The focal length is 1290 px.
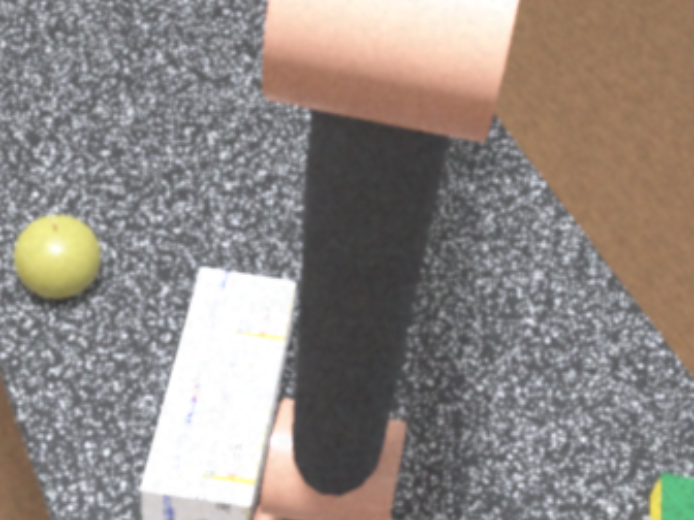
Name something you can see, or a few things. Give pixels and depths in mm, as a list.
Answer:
- box [219,413]: 923 mm

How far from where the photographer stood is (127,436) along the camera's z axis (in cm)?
98.0

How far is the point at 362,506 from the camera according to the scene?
2.656ft

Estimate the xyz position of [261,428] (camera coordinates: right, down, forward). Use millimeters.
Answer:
(-60, 119, 918)

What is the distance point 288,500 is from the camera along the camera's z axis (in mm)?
816

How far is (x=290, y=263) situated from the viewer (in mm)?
1111

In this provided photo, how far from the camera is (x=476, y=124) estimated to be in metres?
0.450

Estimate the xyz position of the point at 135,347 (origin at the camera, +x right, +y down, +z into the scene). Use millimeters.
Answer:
(-168, 70, 1036)

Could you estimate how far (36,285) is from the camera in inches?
40.55

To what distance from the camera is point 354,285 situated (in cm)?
57.9

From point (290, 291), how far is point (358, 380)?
346 millimetres

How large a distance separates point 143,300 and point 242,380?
0.538ft

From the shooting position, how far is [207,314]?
98.1cm
